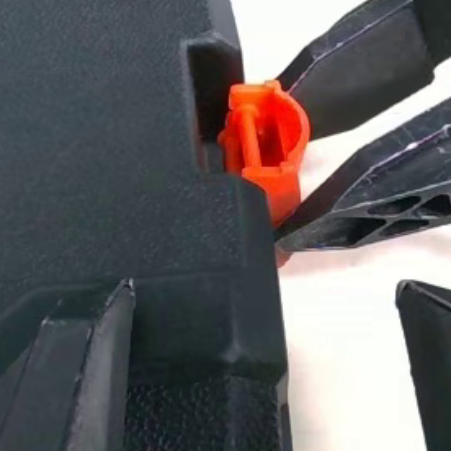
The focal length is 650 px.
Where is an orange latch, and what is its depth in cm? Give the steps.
Pixel: (265, 138)
Opposite edges: (221, 144), (302, 156)
Span in the image = sqrt((302 - 221)^2 + (156 - 144)^2) = 82 px
Physical span: about 1.8 cm
Depth = focal length * physical span / span in the image = 650 * 1.8 / 82 = 14.3 cm
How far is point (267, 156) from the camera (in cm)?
13.4
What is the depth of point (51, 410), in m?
0.067
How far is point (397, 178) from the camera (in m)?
0.126
